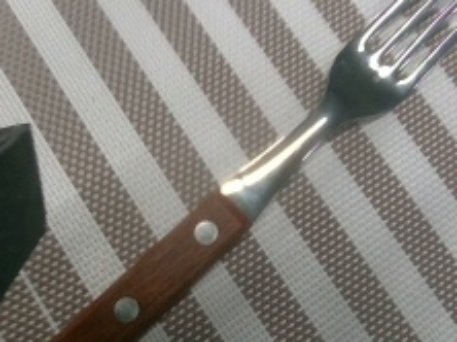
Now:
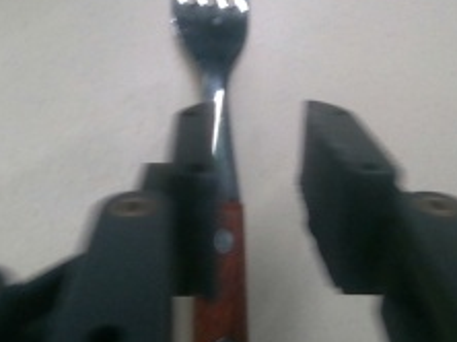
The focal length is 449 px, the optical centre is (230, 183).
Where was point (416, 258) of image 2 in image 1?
on the gripper
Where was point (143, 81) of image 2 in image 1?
out of view
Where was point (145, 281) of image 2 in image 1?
on the gripper
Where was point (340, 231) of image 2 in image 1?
on the gripper
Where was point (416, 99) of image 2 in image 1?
out of view
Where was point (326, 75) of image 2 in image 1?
out of view
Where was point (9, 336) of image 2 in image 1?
on the gripper
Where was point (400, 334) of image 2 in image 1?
on the gripper
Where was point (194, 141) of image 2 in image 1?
on the gripper
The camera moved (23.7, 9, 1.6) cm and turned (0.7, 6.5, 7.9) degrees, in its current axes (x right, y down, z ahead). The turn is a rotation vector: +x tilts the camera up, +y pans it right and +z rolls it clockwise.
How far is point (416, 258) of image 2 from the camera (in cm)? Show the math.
In image 1: it moves with the camera, so can't triangulate
Depth: about 6.9 cm
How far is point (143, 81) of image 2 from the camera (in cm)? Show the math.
In image 1: out of view, so can't triangulate
Depth: about 13.5 cm
